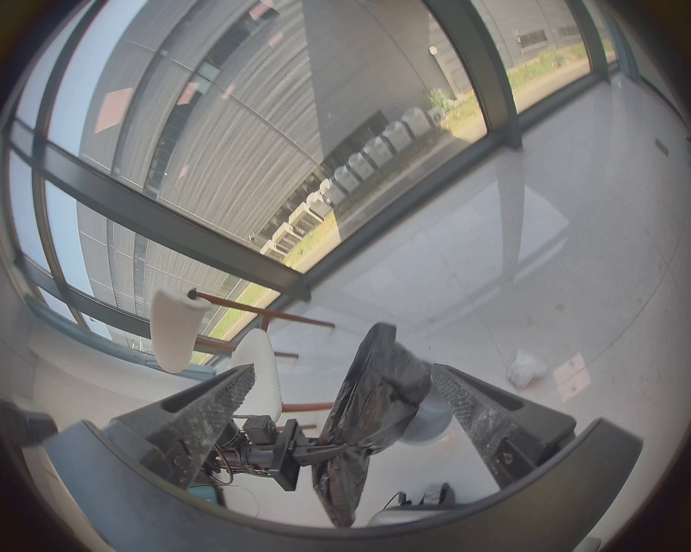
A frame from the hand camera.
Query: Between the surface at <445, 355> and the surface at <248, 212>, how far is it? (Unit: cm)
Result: 105.0
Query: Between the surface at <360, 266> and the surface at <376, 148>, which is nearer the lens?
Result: surface at <376, 148>
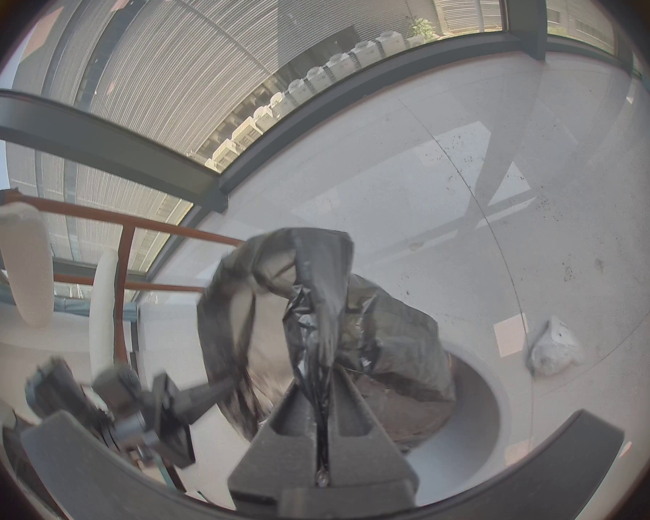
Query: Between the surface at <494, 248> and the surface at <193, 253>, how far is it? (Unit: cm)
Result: 120.8
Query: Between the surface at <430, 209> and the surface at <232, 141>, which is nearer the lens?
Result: surface at <430, 209>
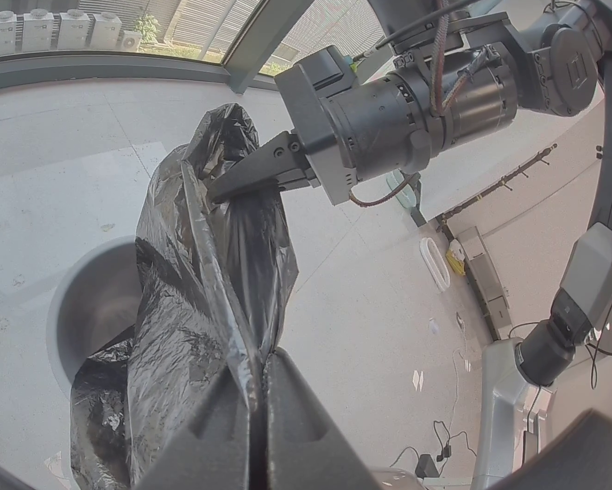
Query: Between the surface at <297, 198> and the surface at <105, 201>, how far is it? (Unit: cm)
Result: 69.2
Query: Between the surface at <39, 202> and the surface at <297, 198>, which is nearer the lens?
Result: surface at <39, 202>
